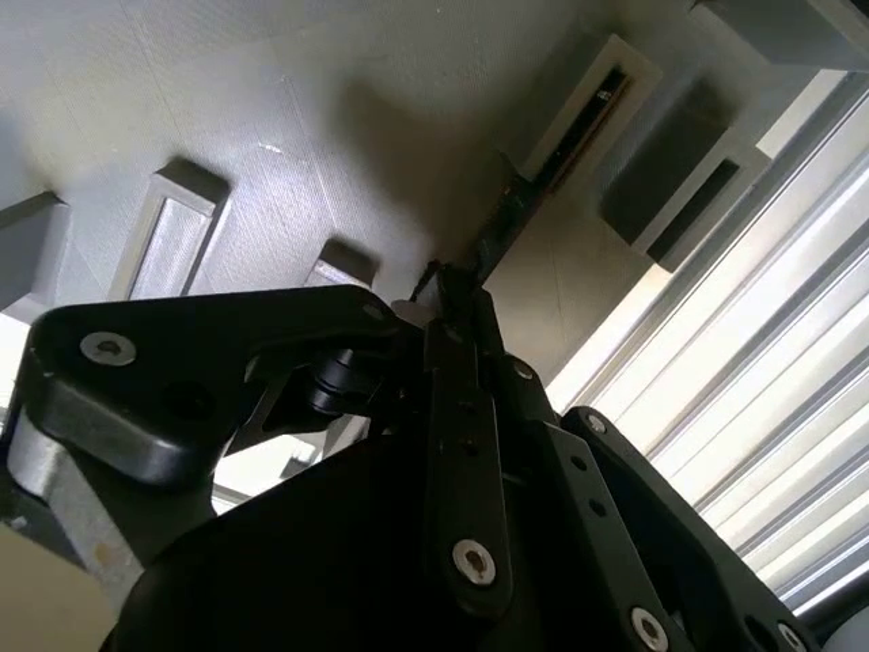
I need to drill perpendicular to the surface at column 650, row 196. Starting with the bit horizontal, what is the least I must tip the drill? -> 3°
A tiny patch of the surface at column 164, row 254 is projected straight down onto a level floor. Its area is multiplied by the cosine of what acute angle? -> 10°
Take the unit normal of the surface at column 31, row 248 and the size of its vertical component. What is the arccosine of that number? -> 86°
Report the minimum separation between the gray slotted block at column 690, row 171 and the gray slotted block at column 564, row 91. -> 1.9 cm
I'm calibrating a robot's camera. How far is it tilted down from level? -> 61°
